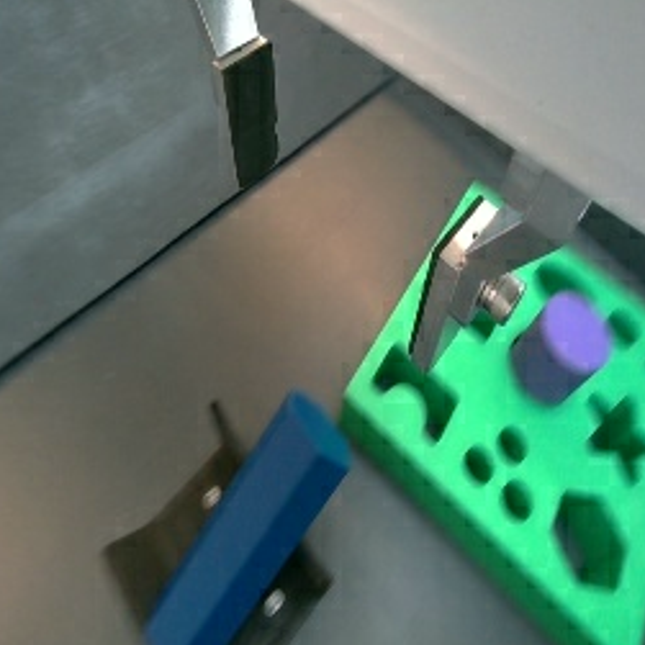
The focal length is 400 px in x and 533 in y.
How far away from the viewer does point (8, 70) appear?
0.333 m

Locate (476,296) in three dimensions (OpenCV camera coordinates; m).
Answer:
(0.040, -0.005, 0.105)

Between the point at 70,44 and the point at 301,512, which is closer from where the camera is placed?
the point at 301,512

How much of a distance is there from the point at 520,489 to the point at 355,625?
0.145m

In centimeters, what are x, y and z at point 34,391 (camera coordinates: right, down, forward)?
(-25.4, 4.6, 34.6)

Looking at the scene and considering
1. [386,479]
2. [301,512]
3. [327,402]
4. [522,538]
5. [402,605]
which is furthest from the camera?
[327,402]

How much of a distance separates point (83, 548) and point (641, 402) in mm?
456

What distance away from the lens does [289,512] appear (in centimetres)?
22.3

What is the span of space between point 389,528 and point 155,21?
16.43 inches

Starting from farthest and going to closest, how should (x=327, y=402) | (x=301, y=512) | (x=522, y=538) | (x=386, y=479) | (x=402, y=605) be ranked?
1. (x=327, y=402)
2. (x=386, y=479)
3. (x=402, y=605)
4. (x=522, y=538)
5. (x=301, y=512)

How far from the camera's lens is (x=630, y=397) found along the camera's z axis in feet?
1.102

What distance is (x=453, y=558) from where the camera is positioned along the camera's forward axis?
32.2cm

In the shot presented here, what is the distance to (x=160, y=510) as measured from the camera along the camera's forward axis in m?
0.316

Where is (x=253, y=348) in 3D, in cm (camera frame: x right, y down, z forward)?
(-6.6, 1.8, 38.0)

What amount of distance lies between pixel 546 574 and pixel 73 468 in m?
0.364

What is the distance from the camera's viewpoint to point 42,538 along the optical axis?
0.302 meters

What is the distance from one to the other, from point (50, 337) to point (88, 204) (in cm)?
10.1

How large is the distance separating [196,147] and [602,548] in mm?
451

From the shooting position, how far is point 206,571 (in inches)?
9.21

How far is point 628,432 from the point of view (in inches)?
13.06

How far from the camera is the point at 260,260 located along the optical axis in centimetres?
41.9

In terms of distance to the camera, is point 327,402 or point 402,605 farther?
point 327,402

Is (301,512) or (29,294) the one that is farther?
(29,294)
